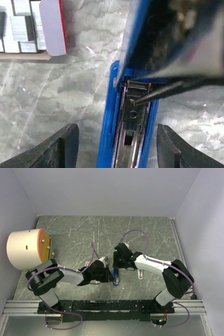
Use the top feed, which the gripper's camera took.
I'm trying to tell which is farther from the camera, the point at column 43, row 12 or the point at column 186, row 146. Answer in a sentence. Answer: For the point at column 43, row 12 versus the point at column 186, row 146, the deeper object is the point at column 43, row 12.
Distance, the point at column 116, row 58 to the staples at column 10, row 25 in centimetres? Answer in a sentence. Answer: The actual distance between the point at column 116, row 58 and the staples at column 10, row 25 is close to 7.4 cm.
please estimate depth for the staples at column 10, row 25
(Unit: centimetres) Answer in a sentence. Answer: Measured from the camera, the staples at column 10, row 25 is 18.7 cm away.
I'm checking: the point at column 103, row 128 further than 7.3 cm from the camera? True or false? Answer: True.
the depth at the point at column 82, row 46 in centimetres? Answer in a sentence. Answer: The camera sees the point at column 82, row 46 at a depth of 18.2 cm.
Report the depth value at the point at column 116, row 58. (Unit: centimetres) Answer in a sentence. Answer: Relative to the camera, the point at column 116, row 58 sits at a depth of 17.6 cm.
